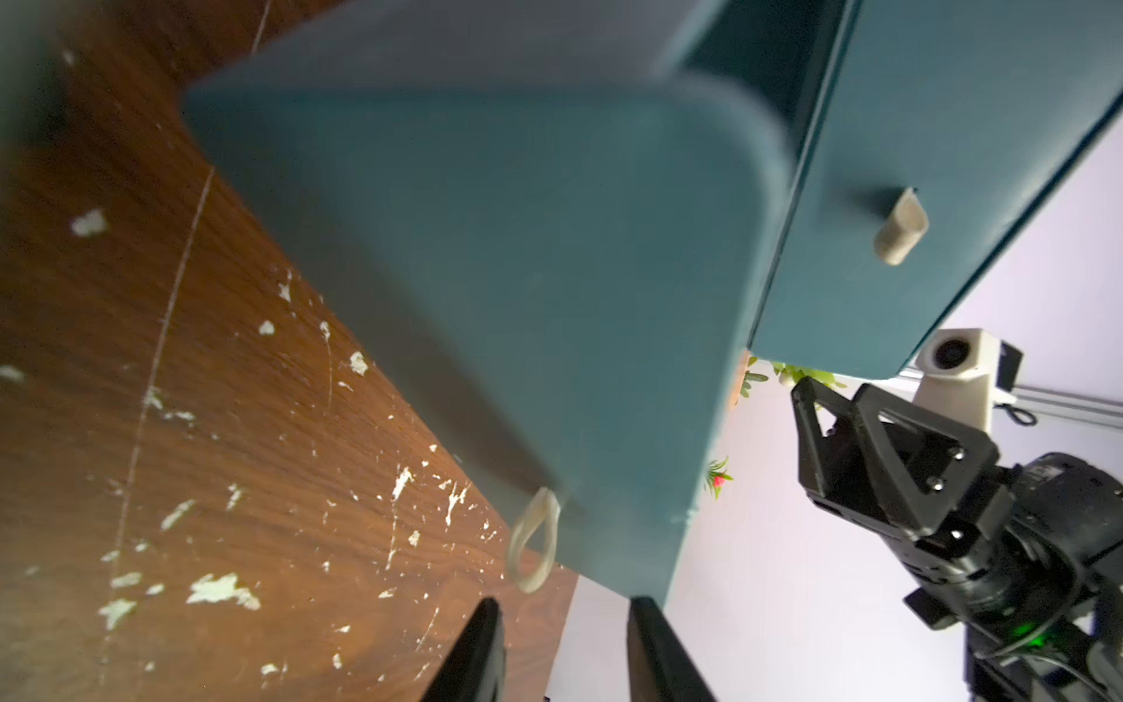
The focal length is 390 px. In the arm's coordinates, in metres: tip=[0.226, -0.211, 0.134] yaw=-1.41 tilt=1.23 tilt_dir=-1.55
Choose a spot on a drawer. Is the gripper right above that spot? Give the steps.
Drawer: pixel (968, 96)
Spot straight below the gripper: (226, 476)
Error right in the picture ≈ 0.130 m
Error up in the picture ≈ 0.094 m
Picture right, in the arm's axes = (cos(yaw), sin(yaw)) = (cos(-1.41), sin(-1.41)) = (0.160, -0.987)
Picture up, in the arm's axes = (-sin(yaw), cos(yaw)) = (0.987, 0.160)
Move = error right × picture right + error up × picture up = 0.130 × (0.160, -0.987) + 0.094 × (0.987, 0.160) = (0.114, -0.113) m
Goal = tip + move = (0.226, -0.211) + (0.114, -0.113) = (0.340, -0.324) m
Length of the move = √(0.114² + (-0.113)²) = 0.161 m
Lined up (within 0.02 m)? 0.161 ≥ 0.02, so no
